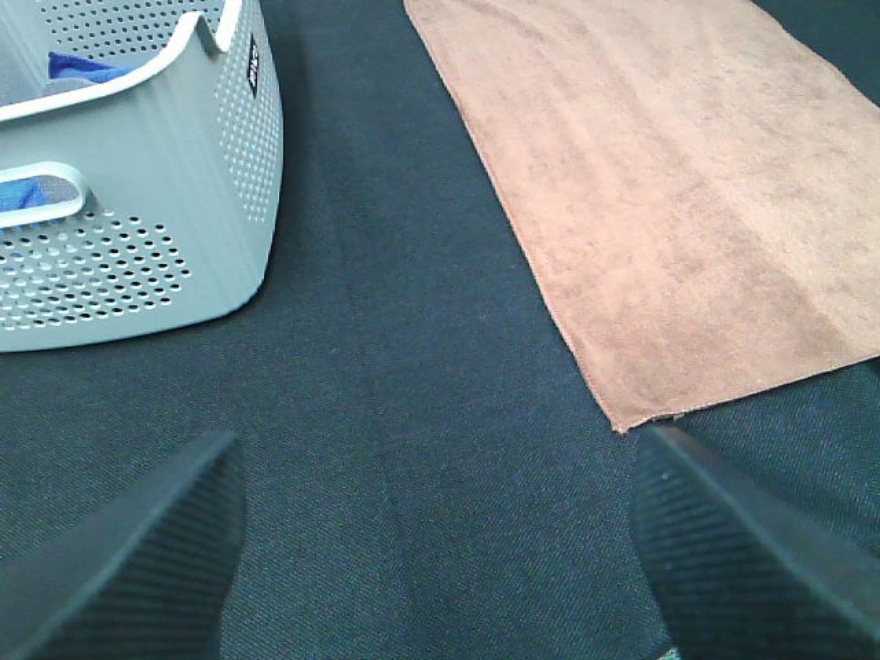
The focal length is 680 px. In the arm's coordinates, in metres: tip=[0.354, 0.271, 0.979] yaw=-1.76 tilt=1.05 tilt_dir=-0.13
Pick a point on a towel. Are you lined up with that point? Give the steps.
Towel: pixel (660, 180)
Where the gripper would land if it went straight down: below the picture
Offset right in the picture ≈ 0.152 m
Offset up in the picture ≈ 0.345 m
Picture right, in the arm's axes = (cos(yaw), sin(yaw)) = (cos(-1.76), sin(-1.76)) = (-0.188, -0.982)
Picture up, in the arm's axes = (-sin(yaw), cos(yaw)) = (0.982, -0.188)
Move = offset right × picture right + offset up × picture up = 0.152 × (-0.188, -0.982) + 0.345 × (0.982, -0.188) = (0.310, -0.214) m
Goal = tip + move = (0.354, 0.271) + (0.310, -0.214) = (0.664, 0.057) m
Length of the move = √(0.310² + (-0.214)²) = 0.377 m
Lined up (within 0.02 m)? 0.377 ≥ 0.02, so no
